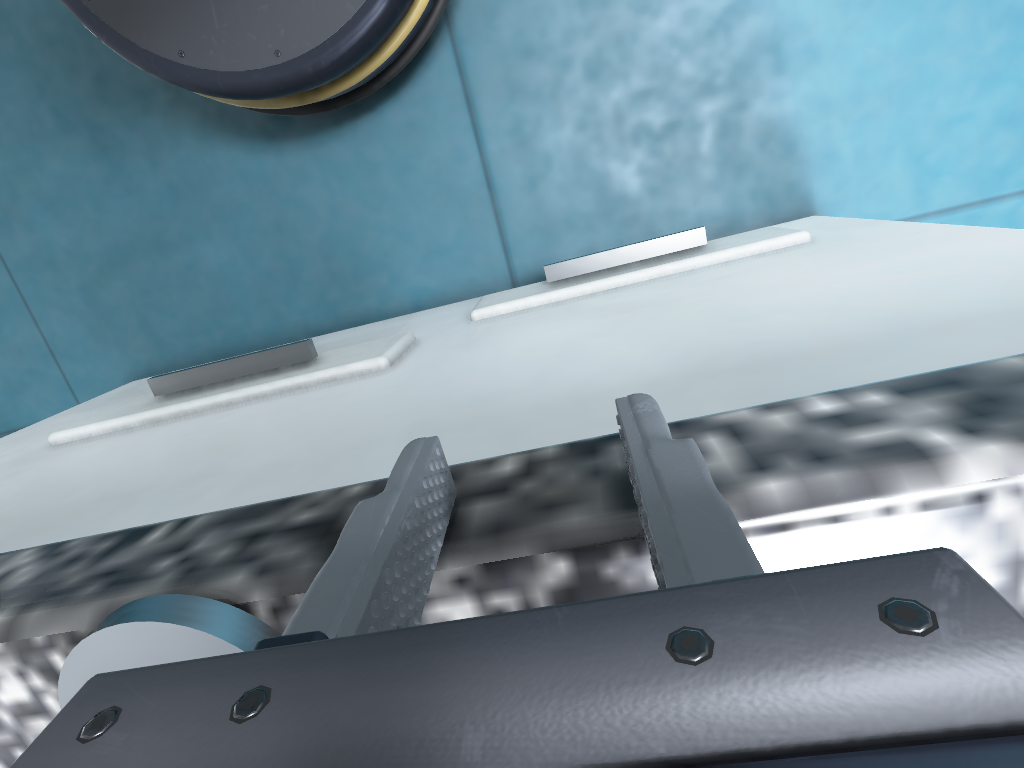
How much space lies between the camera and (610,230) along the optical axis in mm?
984

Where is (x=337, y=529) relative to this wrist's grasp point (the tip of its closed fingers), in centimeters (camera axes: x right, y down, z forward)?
(-5.8, 2.6, 0.7)

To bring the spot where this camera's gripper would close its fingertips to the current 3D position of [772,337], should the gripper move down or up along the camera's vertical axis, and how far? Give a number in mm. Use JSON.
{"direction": "up", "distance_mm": 53}

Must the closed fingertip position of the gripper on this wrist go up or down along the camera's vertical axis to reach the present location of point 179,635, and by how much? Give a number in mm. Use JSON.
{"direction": "down", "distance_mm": 46}

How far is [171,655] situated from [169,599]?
0.045 ft

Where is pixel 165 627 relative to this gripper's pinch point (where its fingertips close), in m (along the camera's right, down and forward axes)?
(-0.093, 0.043, -0.018)

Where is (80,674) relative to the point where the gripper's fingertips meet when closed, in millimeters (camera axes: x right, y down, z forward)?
(-121, 60, -10)

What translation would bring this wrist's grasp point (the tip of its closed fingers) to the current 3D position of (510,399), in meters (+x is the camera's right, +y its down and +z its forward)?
(-0.007, -0.006, 0.266)

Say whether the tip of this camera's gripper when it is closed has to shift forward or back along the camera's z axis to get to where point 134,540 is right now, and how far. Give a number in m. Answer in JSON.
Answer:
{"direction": "forward", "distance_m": 0.038}

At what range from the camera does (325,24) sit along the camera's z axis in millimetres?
687

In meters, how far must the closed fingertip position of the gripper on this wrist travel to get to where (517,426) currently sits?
0.211

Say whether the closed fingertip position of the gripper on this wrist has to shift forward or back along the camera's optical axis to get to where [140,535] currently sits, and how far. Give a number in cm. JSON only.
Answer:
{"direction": "forward", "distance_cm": 4.1}

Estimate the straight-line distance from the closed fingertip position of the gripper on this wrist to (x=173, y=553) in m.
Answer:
0.123

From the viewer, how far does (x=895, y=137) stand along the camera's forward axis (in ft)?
2.955

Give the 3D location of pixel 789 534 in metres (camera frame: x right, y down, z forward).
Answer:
(0.064, 0.035, 0.126)

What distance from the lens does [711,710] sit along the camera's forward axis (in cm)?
4.9

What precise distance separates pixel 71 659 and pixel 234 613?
1.74 inches

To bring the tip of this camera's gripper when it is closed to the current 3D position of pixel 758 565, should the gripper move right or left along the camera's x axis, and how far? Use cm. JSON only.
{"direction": "right", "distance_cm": 3.1}

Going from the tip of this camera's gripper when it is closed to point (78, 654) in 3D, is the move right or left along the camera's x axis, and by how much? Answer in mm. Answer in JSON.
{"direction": "left", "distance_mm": 120}
